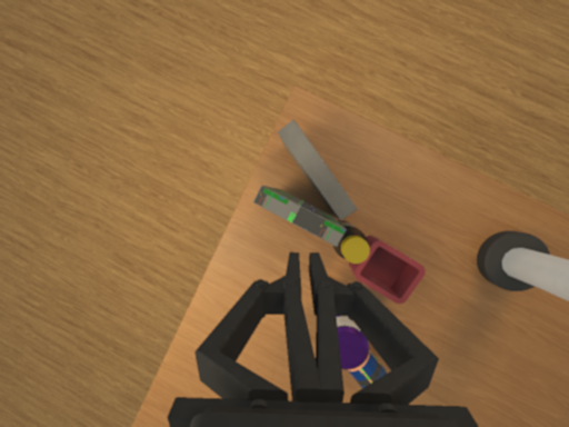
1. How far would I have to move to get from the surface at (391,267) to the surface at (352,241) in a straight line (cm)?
15.7 centimeters
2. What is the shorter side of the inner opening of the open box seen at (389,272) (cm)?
5.1 centimeters
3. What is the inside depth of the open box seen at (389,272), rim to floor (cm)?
4.1 centimeters
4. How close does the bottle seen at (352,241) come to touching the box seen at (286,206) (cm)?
0.6 centimeters
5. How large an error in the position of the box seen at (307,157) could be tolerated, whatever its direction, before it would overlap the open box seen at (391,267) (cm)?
6.0 centimeters
